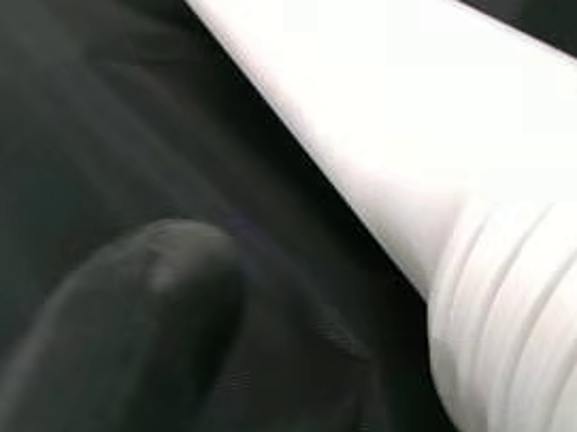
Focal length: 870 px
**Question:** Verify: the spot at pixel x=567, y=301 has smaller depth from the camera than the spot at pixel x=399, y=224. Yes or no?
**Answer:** yes

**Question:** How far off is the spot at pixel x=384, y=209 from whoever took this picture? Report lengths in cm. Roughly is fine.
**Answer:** 12

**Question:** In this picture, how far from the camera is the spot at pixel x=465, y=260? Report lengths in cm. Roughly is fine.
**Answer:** 8

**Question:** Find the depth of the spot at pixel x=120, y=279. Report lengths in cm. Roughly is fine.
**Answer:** 8

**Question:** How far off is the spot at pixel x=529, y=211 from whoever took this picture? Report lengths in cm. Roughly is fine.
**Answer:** 8

